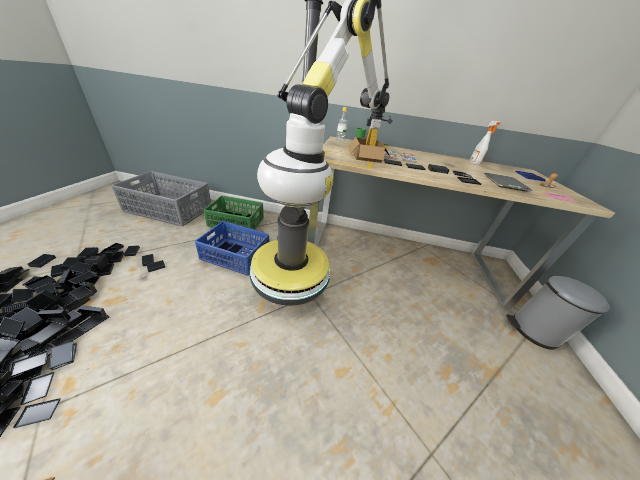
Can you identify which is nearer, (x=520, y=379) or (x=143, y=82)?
(x=520, y=379)

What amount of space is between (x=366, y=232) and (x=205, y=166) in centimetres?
166.5

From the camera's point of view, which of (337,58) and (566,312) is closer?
(337,58)

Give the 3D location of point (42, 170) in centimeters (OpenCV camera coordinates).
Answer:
(-227.6, -57.0, 186.1)

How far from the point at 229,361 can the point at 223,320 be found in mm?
239

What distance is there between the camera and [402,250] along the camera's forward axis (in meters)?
1.991

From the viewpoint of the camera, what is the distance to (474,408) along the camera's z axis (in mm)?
1032

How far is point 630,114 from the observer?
1327mm

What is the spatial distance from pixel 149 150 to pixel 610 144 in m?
3.549

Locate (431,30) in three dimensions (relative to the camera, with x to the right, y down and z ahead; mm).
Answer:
(668, -1256, 1361)

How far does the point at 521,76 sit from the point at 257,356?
2218 millimetres

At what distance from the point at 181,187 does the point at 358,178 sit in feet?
5.472

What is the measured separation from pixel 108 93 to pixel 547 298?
3.567m

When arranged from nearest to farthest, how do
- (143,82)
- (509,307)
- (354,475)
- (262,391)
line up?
(354,475)
(262,391)
(509,307)
(143,82)

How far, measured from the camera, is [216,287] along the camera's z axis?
4.683 feet

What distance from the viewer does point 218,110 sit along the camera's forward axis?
186.5 cm

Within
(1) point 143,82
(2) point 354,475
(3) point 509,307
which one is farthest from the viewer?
(1) point 143,82

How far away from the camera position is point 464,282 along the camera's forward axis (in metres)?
1.736

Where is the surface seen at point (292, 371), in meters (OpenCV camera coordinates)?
(-0.130, 0.622, 1.073)

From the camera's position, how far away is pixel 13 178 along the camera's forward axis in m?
1.714

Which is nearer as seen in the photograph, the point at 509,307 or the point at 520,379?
the point at 520,379

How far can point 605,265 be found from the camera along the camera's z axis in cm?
129.1

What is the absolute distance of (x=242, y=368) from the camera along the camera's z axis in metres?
1.059
